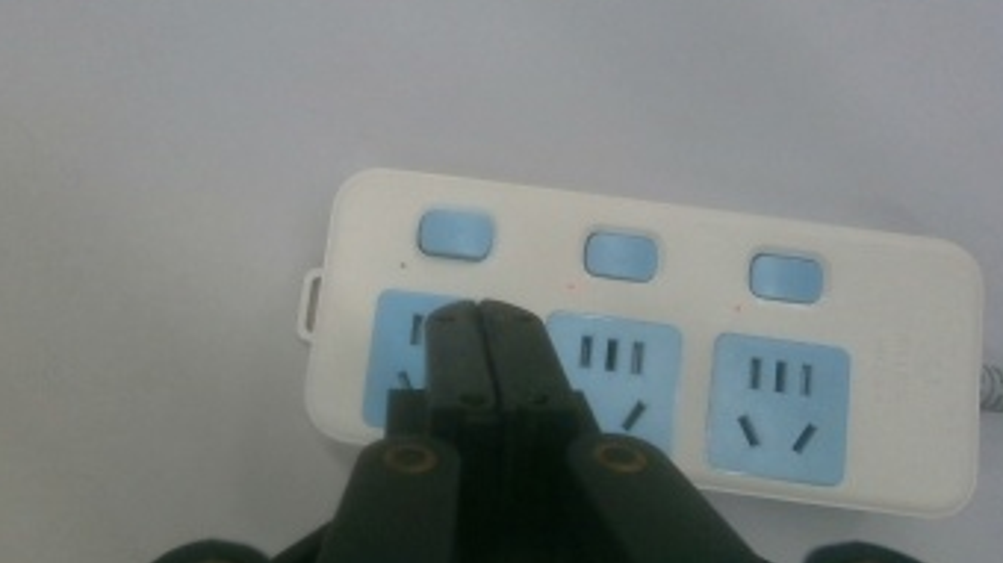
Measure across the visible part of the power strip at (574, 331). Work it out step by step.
Physical size ≈ 17.7 cm
Edges: (304, 295), (977, 385)
Size in the image = √((977 - 304)² + (385 - 295)²) = 679 px
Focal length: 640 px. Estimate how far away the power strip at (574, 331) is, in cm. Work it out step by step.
Depth = focal length × physical size / size in the image = 640 × 17.7 / 679 = 16.7 cm
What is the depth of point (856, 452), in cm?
15.5
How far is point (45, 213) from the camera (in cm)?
19.5
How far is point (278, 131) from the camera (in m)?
0.197
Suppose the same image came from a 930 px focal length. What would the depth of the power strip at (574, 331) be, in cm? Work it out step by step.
Depth = focal length × physical size / size in the image = 930 × 17.7 / 679 = 24.2 cm
